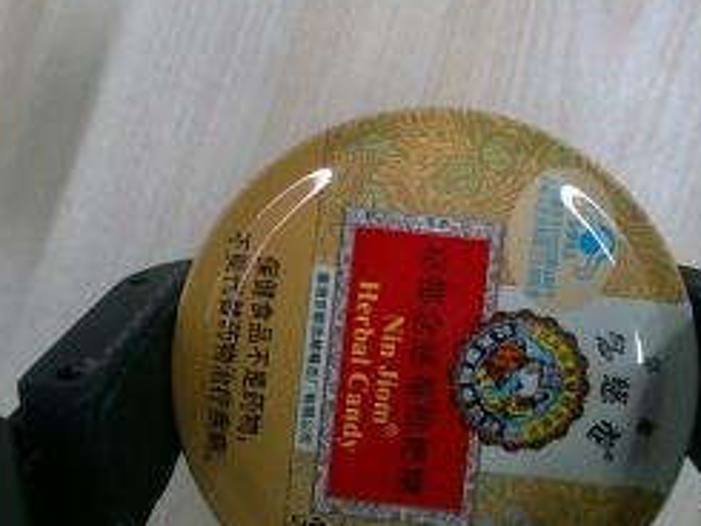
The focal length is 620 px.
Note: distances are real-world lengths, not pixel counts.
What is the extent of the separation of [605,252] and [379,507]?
4.3 centimetres

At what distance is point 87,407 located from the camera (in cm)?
6.5

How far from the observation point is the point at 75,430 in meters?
0.066

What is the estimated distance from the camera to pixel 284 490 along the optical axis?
0.079 meters

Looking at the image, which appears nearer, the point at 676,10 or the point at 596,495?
the point at 596,495

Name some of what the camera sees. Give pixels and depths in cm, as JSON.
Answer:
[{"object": "round gold candy tin", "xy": [433, 358], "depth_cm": 7.8}]

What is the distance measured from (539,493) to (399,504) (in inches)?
0.69

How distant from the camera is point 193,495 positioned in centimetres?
12.7

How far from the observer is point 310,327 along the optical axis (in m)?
0.079

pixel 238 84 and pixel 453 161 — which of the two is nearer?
pixel 453 161

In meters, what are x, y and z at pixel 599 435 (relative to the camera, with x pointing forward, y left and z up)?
(0.077, -0.031, -0.022)

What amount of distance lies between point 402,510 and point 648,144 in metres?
0.095

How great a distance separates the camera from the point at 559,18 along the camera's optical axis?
0.431 ft

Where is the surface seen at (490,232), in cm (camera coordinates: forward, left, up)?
(7.8, -1.8, 0.4)

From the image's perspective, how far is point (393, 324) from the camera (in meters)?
0.078

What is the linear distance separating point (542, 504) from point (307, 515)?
30mm

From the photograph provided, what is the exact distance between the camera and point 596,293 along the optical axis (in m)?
0.078

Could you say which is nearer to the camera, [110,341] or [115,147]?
[110,341]
